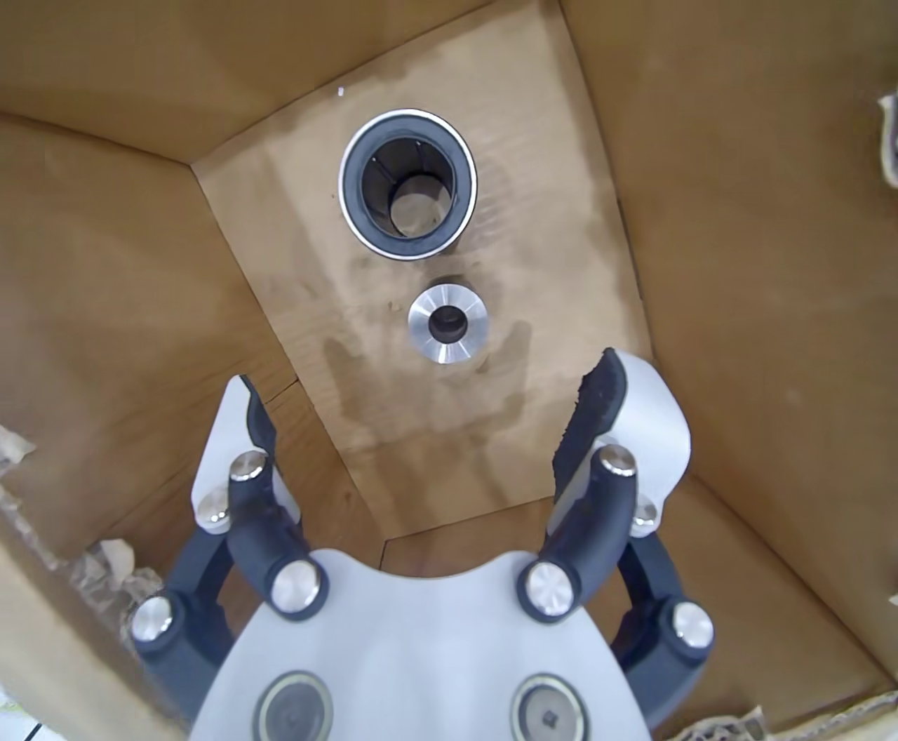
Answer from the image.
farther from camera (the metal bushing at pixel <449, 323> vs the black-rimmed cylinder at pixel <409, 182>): The black-rimmed cylinder
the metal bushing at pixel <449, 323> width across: 3.6 cm
